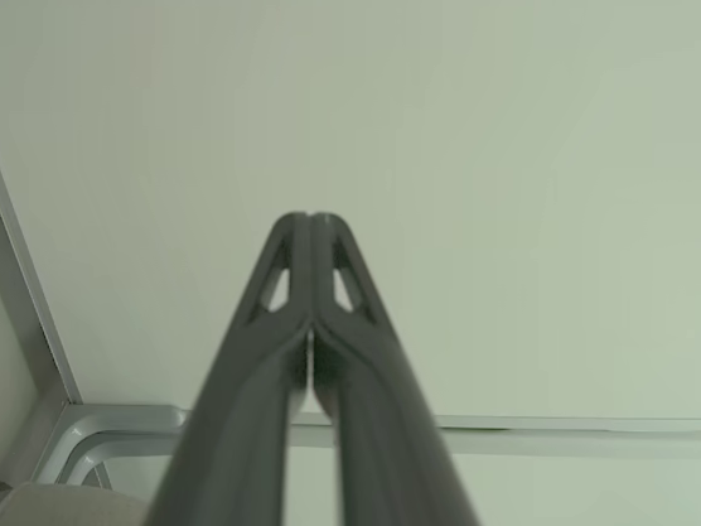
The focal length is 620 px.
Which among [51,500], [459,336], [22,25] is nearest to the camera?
[22,25]

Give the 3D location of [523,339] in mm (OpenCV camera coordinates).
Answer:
(210, 92, 795)

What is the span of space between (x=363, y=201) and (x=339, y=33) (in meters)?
0.187

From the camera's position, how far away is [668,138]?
617 millimetres

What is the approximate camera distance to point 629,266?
0.722 metres

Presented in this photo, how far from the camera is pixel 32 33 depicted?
54.5 cm

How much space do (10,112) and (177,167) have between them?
0.180 metres

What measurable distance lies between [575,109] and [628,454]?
21.24 inches

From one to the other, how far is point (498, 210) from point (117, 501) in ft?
1.647

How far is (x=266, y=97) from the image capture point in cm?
59.2

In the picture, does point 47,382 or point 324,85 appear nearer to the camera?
point 324,85

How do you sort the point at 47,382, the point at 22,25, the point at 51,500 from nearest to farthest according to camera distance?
1. the point at 22,25
2. the point at 51,500
3. the point at 47,382

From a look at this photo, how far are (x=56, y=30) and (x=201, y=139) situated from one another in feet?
0.567

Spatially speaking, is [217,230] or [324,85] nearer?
[324,85]

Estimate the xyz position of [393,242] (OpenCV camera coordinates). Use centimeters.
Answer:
(4.7, -2.4, 70.4)

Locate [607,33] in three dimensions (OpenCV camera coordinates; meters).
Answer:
(0.225, -0.203, 0.547)

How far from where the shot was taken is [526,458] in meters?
0.927

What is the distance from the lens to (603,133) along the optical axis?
614 millimetres

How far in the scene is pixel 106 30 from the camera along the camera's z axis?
545 mm

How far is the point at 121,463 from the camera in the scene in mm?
955

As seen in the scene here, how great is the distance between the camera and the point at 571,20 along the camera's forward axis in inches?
21.31

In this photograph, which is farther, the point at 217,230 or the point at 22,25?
the point at 217,230

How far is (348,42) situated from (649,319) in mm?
493
